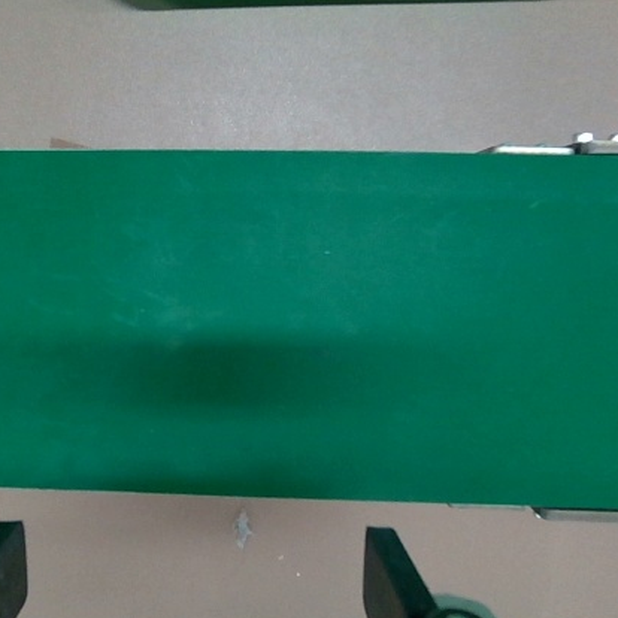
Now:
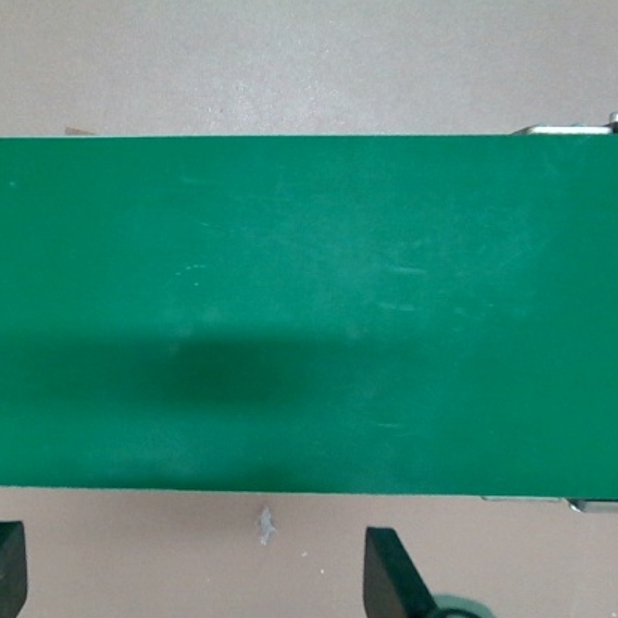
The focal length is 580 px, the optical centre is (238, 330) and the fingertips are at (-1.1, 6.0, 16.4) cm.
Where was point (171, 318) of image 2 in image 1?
[166, 322]
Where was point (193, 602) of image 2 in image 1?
[174, 603]
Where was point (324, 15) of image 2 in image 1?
[303, 33]
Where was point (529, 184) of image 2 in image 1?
[495, 201]
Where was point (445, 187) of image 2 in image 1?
[417, 202]
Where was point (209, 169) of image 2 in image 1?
[188, 182]
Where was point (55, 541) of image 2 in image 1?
[47, 542]
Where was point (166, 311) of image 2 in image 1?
[161, 315]
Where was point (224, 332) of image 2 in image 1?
[220, 336]
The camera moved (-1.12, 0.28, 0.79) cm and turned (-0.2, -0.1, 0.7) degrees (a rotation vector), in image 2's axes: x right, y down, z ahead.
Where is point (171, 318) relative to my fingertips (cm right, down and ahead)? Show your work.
In image 1: (166, 322)
Lens distortion: small
With the camera's turn undone = (166, 322) rotated by (0.2, 0.1, -0.7) degrees = (167, 321)
Parallax in x = 167 − 171 = -4 px, too small to triangulate
Estimated depth ≈ 24.0 cm
Right of the camera = (x − centre x) × depth / focal length = (171 − 238) × 24.0 / 580 = -2.8 cm
Down from the camera = (y − centre y) × depth / focal length = (318 − 330) × 24.0 / 580 = -0.5 cm
Offset = (right, down, depth) − fingertips = (-2.8, -0.5, 24.0) − (-1.1, 6.0, 16.4) = (-1.7, -6.5, 7.6) cm
Would closing now pinch that exact spot? no
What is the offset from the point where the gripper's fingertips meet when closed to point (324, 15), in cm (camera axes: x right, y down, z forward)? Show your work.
In image 1: (303, 33)
Lens distortion: small
With the camera's turn undone = (303, 33) rotated by (0.2, 0.1, -0.7) degrees = (300, 30)
Parallax in x = 300 − 324 = -24 px
Pixels from centre = 300 − 238 = 62 px
Depth = (focal length × move right − pixels from centre × move ahead) / parallax = (580 × (-1.12) − 62 × 0.79) / (-24) = (-649.6 − 48.98) / (-24) = -698.58 / (-24) = 29.1 cm
Right of the camera ≈ 4.4 cm
Down from the camera ≈ -16.0 cm
Offset = (right, down, depth) − fingertips = (4.4, -16.0, 29.1) − (-1.1, 6.0, 16.4) = (5.5, -22.0, 12.7) cm
Would closing now pinch that exact spot? no
